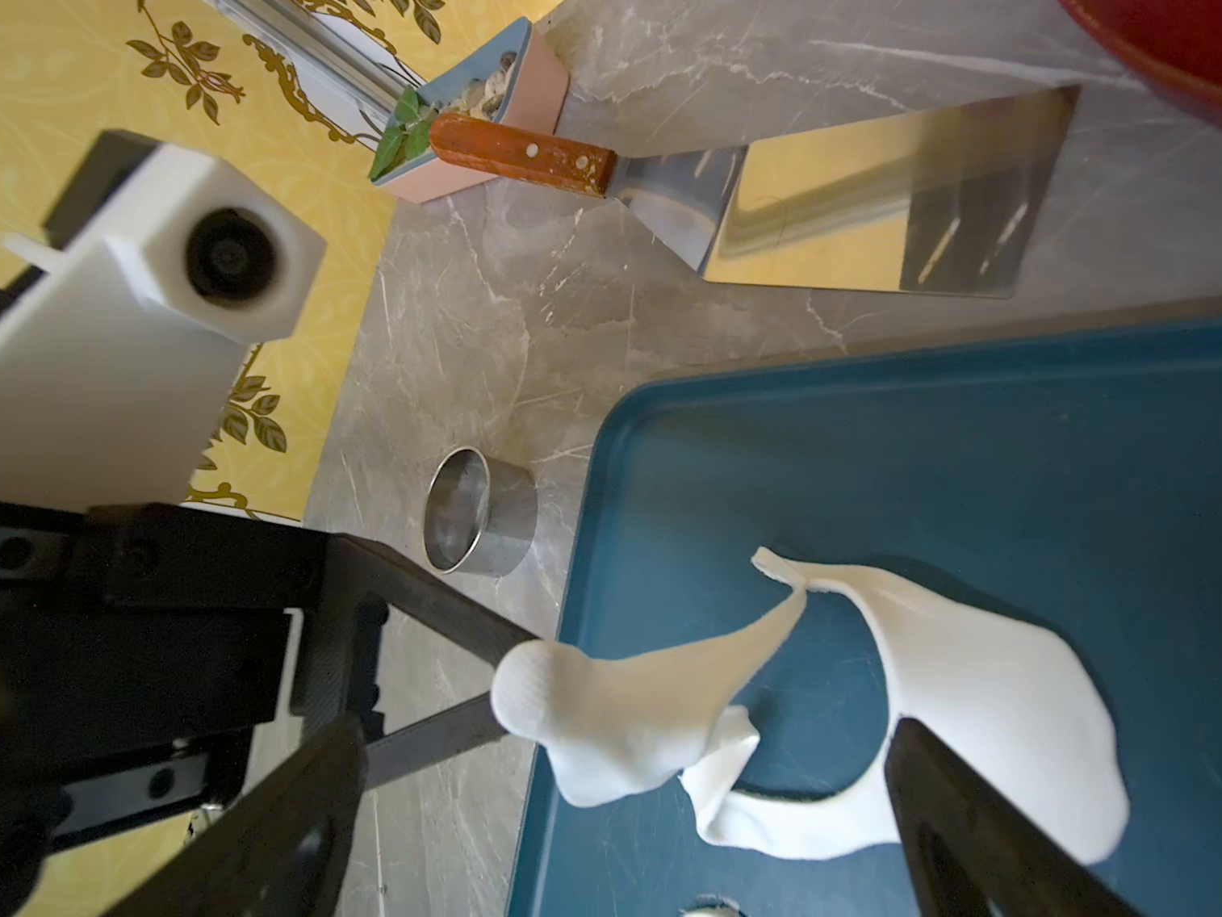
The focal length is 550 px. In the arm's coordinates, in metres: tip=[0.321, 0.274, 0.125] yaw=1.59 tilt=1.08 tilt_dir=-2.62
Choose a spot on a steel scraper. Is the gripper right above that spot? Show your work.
Steel scraper: pixel (873, 191)
Spot straight below the gripper: (862, 726)
Offset right in the image: about 0.037 m
Offset up in the image: about 0.185 m
Image right, in the arm's axes = (cos(yaw), sin(yaw)) = (cos(1.59), sin(1.59)) = (-0.019, 1.000)
Image up, in the arm's axes = (-sin(yaw), cos(yaw)) = (-1.000, -0.019)
Move = offset right * image right + offset up * image up = 0.037 * (-0.019, 1.000) + 0.185 * (-1.000, -0.019) = (-0.186, 0.033) m
New position = tip + move = (0.321, 0.274) + (-0.186, 0.033) = (0.135, 0.307) m
Length of the move = sqrt((-0.186)^2 + 0.033^2) = 0.189 m
Lined up (within 0.02 m)? 0.189 >= 0.02, so no
